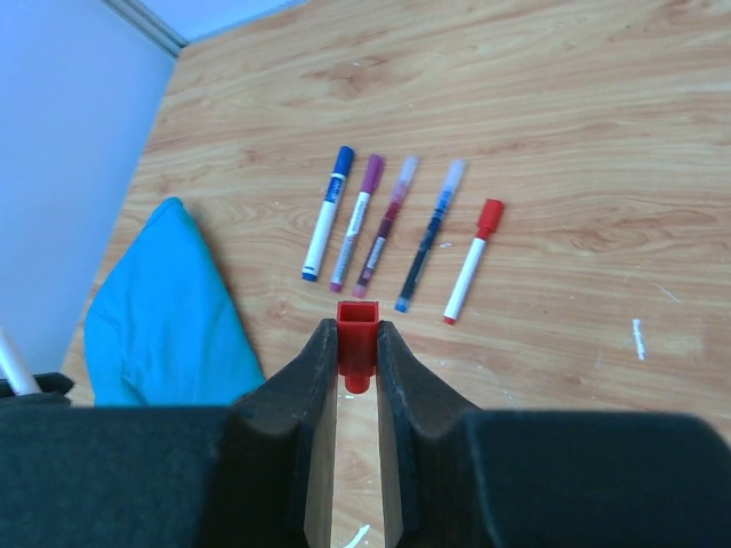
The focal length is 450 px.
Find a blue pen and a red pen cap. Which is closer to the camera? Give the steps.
Blue pen: pixel (458, 166), depth: about 38.6 cm
Red pen cap: pixel (493, 208), depth: about 34.9 cm
Depths: 34.9 < 38.6
Closer: red pen cap
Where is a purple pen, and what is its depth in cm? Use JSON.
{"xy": [409, 166], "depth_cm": 41.4}
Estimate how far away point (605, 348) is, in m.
0.287
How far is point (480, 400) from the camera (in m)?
0.319
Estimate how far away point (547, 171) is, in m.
0.346
